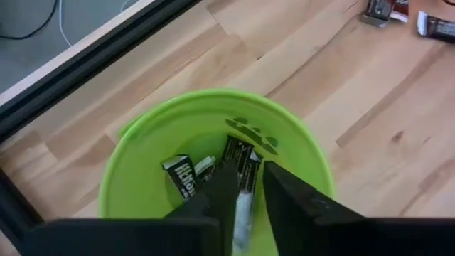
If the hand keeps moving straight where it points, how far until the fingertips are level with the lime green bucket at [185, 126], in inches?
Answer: The lime green bucket at [185, 126] lies ahead of the gripper tips, along the gripper axis, by 3.5 in.
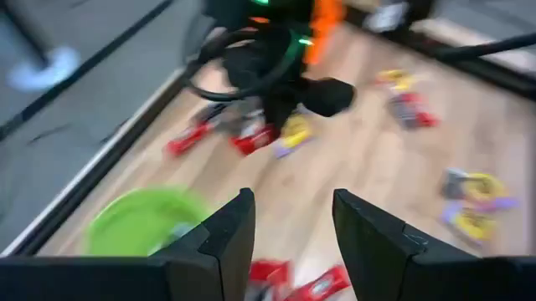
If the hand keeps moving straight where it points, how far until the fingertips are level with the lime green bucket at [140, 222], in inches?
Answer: The lime green bucket at [140, 222] lies ahead of the gripper tips, along the gripper axis, by 9.0 in.
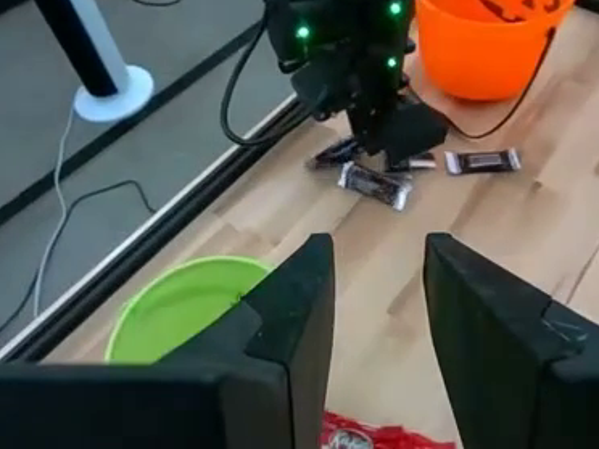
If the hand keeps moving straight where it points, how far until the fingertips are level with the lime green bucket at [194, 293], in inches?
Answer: The lime green bucket at [194, 293] lies ahead of the gripper tips, along the gripper axis, by 10.7 in.
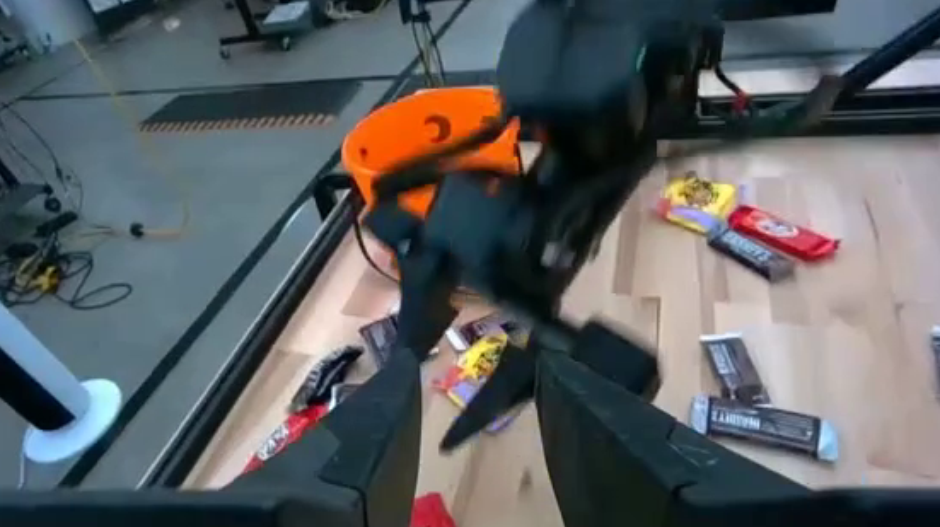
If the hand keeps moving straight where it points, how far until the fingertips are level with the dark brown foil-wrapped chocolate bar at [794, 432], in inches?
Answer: The dark brown foil-wrapped chocolate bar at [794, 432] lies ahead of the gripper tips, along the gripper axis, by 8.9 in.
